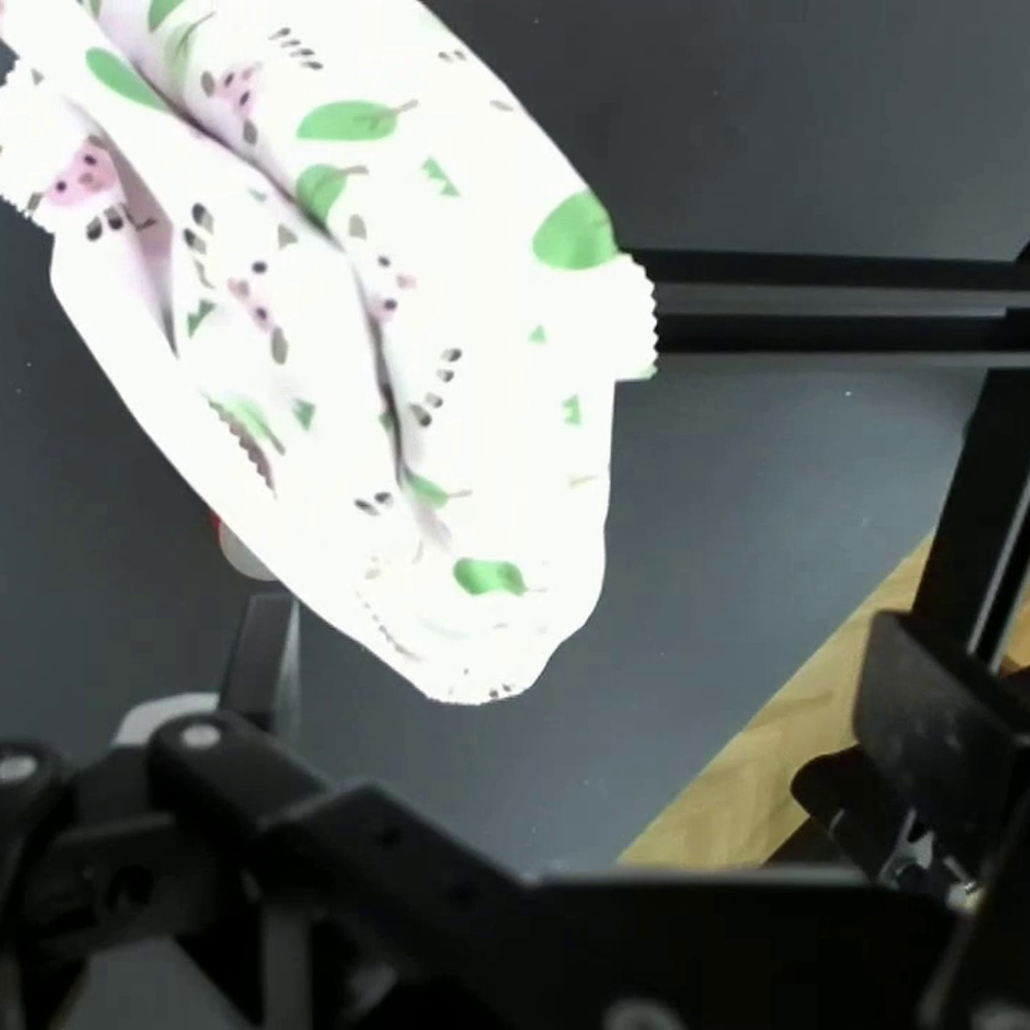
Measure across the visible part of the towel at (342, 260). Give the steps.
Physical size ≈ 9.9 cm
Endpoints: (143, 427), (523, 109)
Size in pixels = √((523 - 143)² + (427 - 109)²) = 496 px
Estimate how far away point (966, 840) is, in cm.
13.2
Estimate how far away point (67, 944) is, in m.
0.111
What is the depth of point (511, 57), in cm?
40.4
